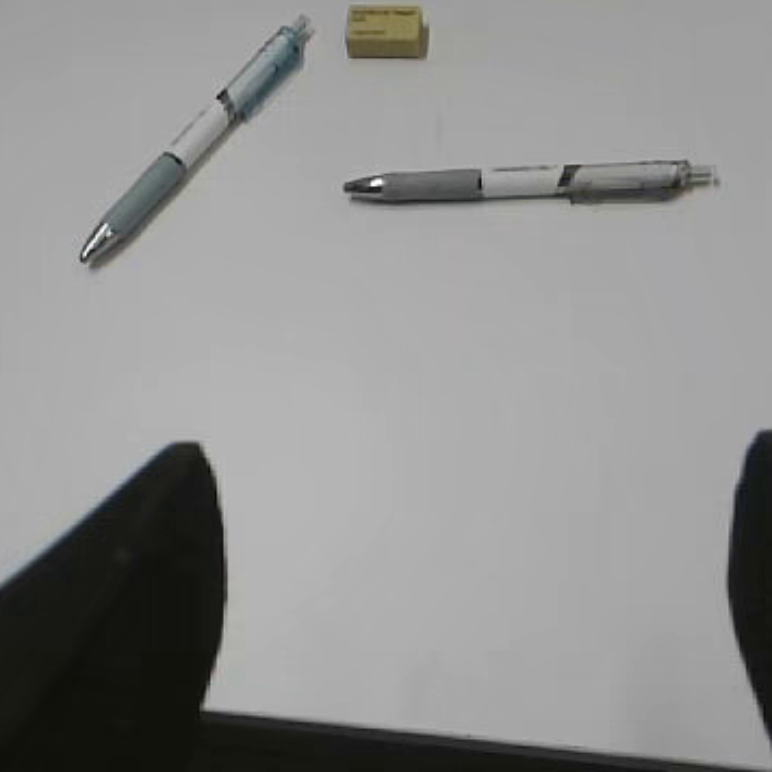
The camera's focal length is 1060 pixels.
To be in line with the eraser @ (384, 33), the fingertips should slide 0.034 meters to the left.
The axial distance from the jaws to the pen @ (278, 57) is 0.356 meters.
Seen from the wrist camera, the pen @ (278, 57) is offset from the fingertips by 0.079 meters to the left.
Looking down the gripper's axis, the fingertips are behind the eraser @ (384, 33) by 0.362 meters.
